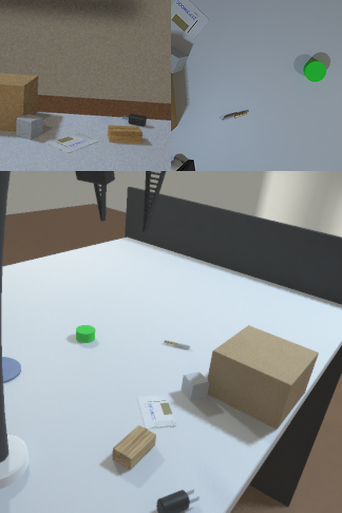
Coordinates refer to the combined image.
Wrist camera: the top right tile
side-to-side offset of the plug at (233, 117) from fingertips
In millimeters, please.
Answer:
Left 90 millimeters
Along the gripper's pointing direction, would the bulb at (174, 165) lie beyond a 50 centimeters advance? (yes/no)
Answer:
No
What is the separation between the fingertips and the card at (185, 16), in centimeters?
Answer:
34.2 centimeters
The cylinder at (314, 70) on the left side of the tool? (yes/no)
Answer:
No
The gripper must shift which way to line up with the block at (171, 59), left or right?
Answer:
Left
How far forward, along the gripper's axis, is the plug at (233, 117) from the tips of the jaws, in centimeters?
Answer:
26.0 centimeters
